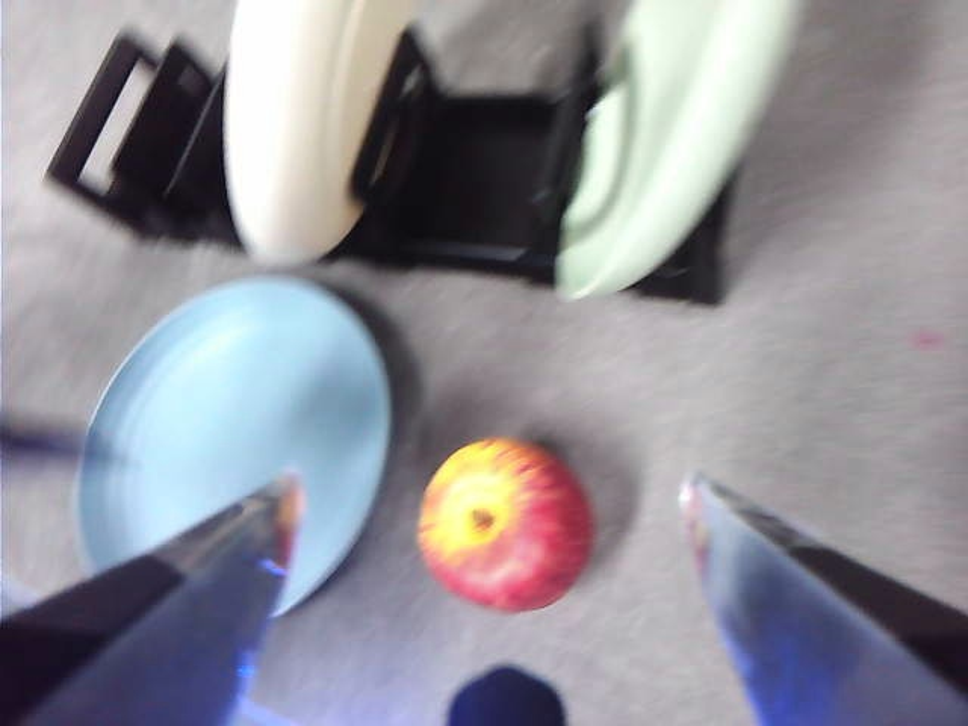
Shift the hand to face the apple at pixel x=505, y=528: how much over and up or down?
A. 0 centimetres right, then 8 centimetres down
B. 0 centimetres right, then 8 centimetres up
A
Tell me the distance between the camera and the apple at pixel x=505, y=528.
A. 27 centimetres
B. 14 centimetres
A
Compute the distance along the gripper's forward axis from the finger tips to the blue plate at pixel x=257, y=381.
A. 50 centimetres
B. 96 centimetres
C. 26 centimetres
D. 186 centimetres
C
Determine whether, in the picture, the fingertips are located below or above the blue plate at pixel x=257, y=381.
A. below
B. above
A
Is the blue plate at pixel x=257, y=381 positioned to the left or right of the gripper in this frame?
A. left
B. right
A
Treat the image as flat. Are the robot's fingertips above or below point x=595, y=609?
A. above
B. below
A
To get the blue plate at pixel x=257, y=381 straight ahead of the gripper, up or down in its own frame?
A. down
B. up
A
